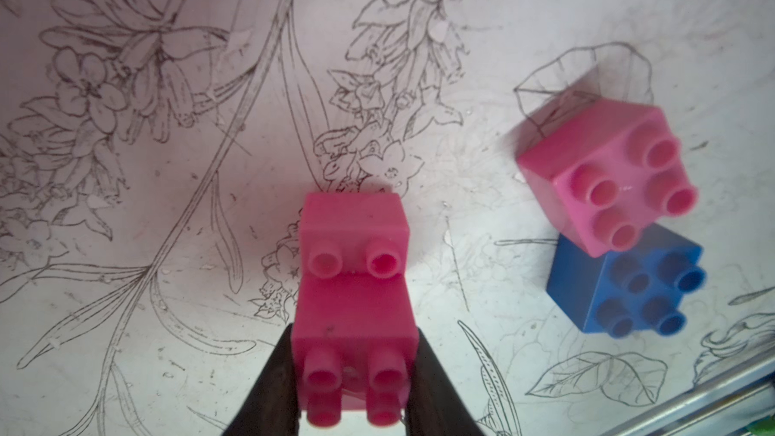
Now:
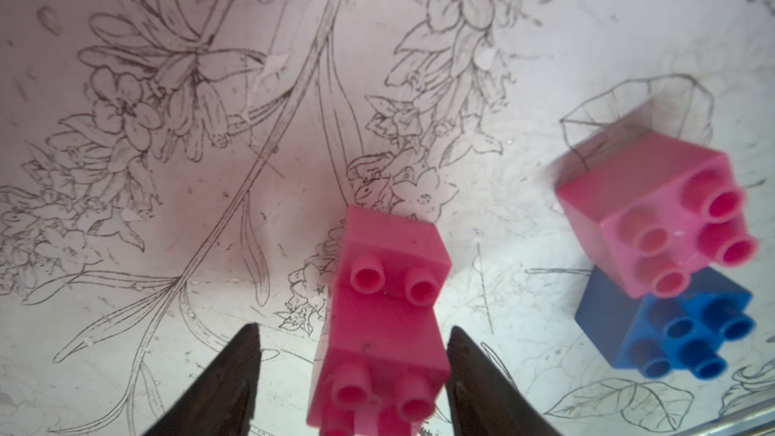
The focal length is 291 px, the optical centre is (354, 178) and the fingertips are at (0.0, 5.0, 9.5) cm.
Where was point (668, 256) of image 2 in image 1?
[619, 210]
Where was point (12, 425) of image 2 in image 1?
out of view
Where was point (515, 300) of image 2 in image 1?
[487, 274]
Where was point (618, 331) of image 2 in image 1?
[585, 295]
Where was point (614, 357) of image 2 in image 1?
[584, 322]
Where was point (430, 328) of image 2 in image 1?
[400, 300]
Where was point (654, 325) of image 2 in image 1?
[616, 282]
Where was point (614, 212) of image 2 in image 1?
[565, 169]
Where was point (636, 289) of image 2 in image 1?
[595, 247]
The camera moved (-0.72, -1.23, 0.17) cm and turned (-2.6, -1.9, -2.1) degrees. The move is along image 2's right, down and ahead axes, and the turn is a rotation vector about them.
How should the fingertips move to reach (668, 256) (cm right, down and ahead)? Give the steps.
Match in image 1: (619, 210)
Lens distortion: small
Without the rotation = (619, 210) rotated by (2.6, 1.9, 2.1) degrees = (635, 208)
Parallax in y = 208 − 256 = -48 px
Pixels from centre = 208 − 178 = 30 px
Depth = (focal length × move down − pixels from centre × move ahead) ÷ parallax = (291 × (-1.23) − 30 × 0.17) ÷ (-48) = (-357.93 − 5.1) ÷ (-48) = -363.03 ÷ (-48) = 7.6 cm
Right of the camera = (x − centre x) × depth ÷ focal length = (668 − 354) × 7.6 ÷ 291 = 8.2 cm
Down from the camera = (y − centre y) × depth ÷ focal length = (256 − 178) × 7.6 ÷ 291 = 2.0 cm
Offset = (right, down, depth) − fingertips = (8.2, 2.0, 7.6) − (0.0, 5.0, 9.5) = (8.2, -3.0, -1.9) cm
Between the fingers? no
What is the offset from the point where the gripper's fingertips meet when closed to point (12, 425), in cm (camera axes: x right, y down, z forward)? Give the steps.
Match in image 1: out of view, so can't triangulate
Depth by eye ≈ 14.8 cm
Right of the camera ≈ -17.5 cm
Down from the camera ≈ 11.9 cm
Offset = (right, down, depth) − fingertips = (-17.5, 11.9, 14.8) − (0.0, 5.0, 9.5) = (-17.5, 6.9, 5.3) cm
Between the fingers? no
